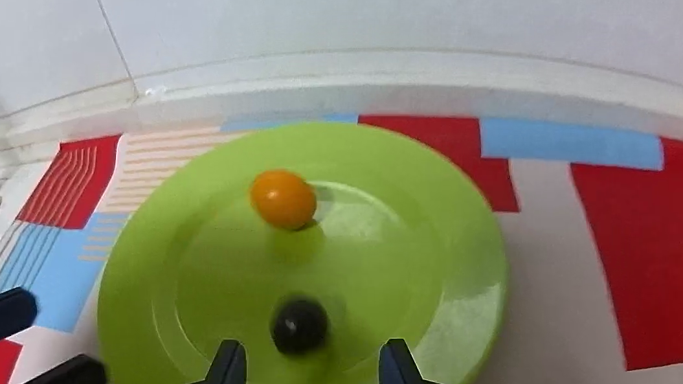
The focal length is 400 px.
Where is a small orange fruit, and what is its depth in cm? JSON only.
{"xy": [282, 199], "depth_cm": 21.4}
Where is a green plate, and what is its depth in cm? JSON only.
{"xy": [401, 254], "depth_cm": 20.6}
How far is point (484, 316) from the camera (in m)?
0.163
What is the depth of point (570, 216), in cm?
21.1
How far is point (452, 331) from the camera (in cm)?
16.6
